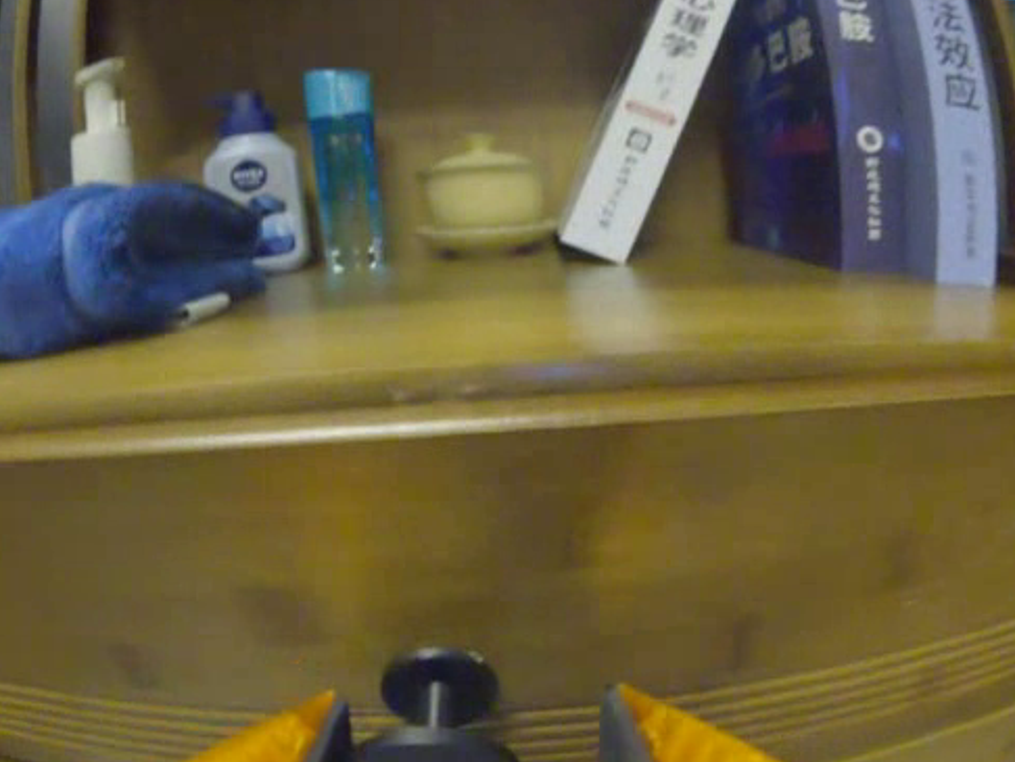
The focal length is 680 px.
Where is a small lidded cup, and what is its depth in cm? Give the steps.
Location: (485, 191)
Endpoints: (422, 195), (544, 195)
Size in pixels = 544 - 422 = 122 px
Actual size: about 6.8 cm
Distance from the camera = focal length * actual size / size in pixels = 680 * 6.8 / 122 = 37.9 cm
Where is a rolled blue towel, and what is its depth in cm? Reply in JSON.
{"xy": [38, 274], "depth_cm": 18.3}
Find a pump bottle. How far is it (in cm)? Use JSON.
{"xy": [101, 126], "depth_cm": 34.2}
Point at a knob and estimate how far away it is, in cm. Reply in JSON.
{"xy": [439, 742], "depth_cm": 11.5}
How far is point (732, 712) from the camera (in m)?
0.164
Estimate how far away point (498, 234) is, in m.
0.359
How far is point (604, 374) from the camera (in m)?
0.138
